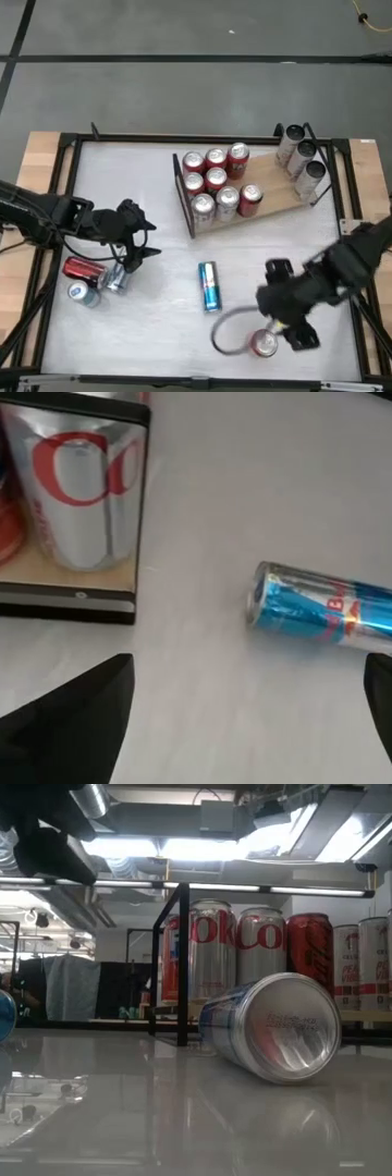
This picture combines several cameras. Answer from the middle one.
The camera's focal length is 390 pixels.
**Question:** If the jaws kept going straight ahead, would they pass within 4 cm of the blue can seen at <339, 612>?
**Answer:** nope

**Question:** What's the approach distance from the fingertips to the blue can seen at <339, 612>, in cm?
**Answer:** about 16.6 cm

